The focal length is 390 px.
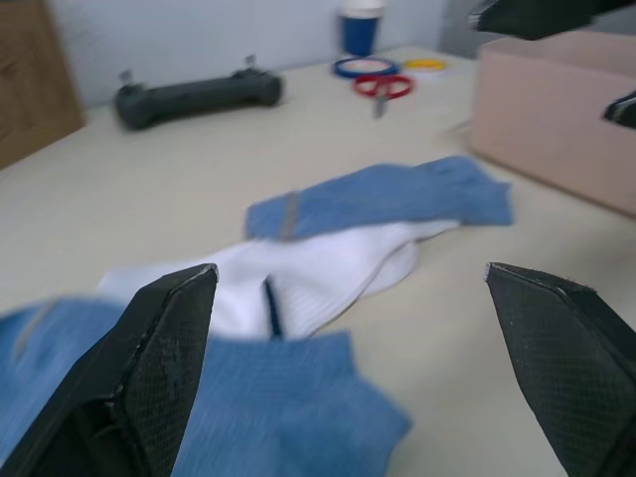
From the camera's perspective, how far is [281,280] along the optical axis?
0.781 feet

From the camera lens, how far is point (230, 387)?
179 millimetres

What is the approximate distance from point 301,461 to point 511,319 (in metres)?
0.107

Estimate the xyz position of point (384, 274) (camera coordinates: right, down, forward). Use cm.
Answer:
(4.2, 2.3, 25.2)

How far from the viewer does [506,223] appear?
0.297 meters

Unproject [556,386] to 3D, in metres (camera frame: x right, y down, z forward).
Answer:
(0.045, 0.028, 0.073)

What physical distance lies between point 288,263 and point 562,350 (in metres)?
0.193

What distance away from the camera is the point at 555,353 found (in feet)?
0.241

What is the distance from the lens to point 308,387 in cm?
18.1

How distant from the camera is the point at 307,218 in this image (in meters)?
0.287

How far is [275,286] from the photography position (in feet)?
0.760

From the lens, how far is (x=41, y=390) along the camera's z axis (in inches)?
6.83

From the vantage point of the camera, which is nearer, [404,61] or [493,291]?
[493,291]

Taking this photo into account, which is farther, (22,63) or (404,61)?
(404,61)

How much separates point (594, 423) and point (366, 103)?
51.4 cm

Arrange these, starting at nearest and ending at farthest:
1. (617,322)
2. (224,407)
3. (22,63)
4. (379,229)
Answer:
(617,322), (224,407), (379,229), (22,63)

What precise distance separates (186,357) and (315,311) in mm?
147

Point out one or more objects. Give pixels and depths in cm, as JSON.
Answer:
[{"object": "white sock", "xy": [309, 279], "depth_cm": 24.2}]
